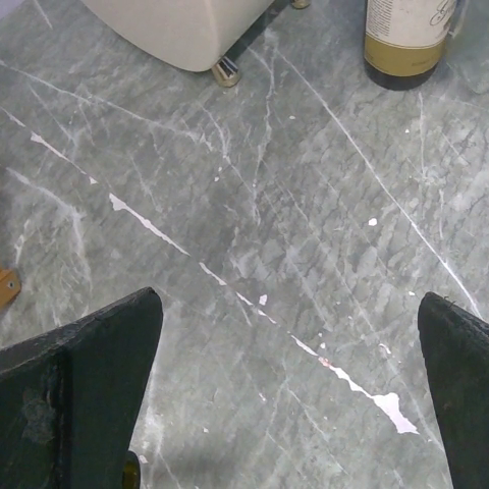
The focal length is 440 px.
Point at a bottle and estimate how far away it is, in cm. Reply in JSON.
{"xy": [408, 24], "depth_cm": 34.7}
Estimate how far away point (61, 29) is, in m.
0.482
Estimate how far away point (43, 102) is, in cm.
44.5
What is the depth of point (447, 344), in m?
0.121
